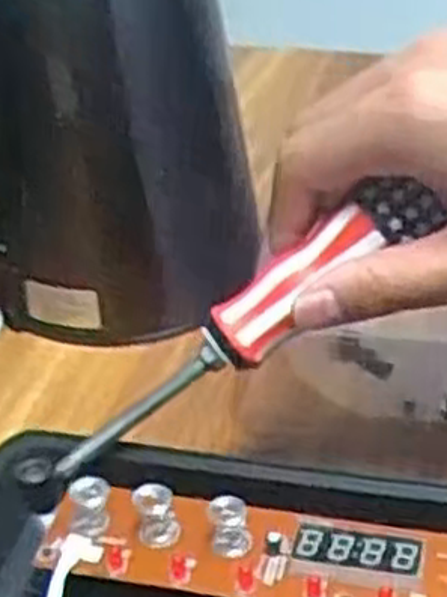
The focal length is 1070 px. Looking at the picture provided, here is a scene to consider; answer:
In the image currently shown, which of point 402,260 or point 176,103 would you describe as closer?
point 402,260

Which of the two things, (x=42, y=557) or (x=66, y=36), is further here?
(x=66, y=36)

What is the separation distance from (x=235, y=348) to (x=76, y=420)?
151 mm

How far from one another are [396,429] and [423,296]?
5.20 inches

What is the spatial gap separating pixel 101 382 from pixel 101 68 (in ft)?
0.492

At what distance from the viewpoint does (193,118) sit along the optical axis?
571 millimetres

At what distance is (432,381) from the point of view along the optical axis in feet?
1.601

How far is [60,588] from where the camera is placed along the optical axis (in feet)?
1.132

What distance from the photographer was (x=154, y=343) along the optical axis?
0.529 meters

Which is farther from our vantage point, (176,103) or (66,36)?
(176,103)

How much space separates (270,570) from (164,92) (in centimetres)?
28.6

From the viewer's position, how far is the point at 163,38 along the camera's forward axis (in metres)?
0.519

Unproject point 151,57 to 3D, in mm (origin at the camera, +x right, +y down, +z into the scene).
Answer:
(-34, -112, 527)

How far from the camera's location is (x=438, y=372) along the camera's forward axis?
0.491 m

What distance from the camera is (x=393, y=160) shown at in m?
0.340

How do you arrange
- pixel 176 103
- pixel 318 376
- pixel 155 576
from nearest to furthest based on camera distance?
pixel 155 576
pixel 318 376
pixel 176 103

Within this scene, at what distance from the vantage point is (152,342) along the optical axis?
53.2 cm

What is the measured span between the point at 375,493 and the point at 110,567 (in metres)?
0.093

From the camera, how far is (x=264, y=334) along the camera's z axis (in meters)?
0.364

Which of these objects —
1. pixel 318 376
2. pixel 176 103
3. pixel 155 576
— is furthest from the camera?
pixel 176 103

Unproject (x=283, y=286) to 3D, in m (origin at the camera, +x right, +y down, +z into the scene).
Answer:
(0.020, -0.004, 0.369)

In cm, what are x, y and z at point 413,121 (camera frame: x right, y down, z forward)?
(5.6, -5.2, 33.0)

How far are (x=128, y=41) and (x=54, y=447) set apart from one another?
21.1 centimetres
